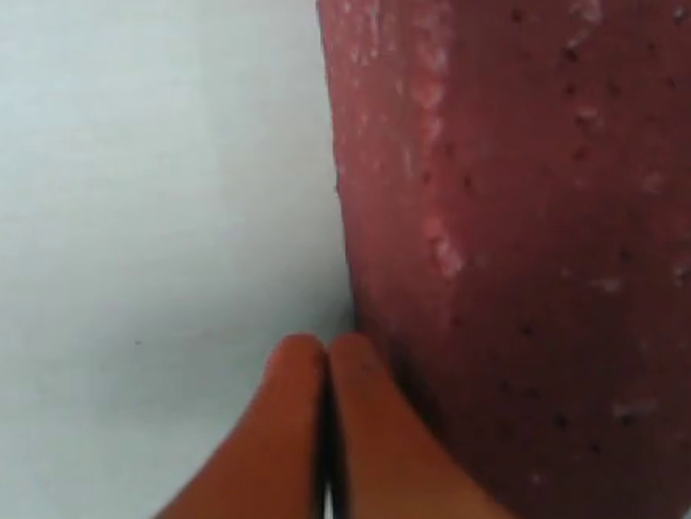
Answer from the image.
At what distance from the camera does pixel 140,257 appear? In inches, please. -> Somewhere near 5.3 in.
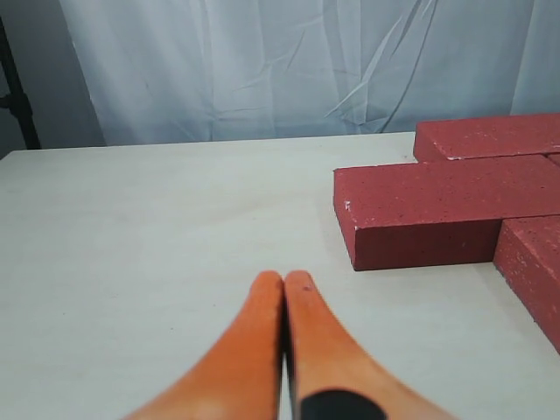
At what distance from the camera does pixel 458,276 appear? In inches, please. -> Somewhere near 15.5 in.
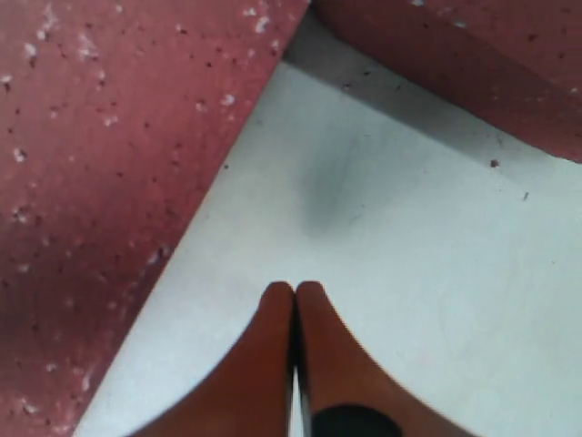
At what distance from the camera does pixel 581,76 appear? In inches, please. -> Somewhere near 4.2 in.
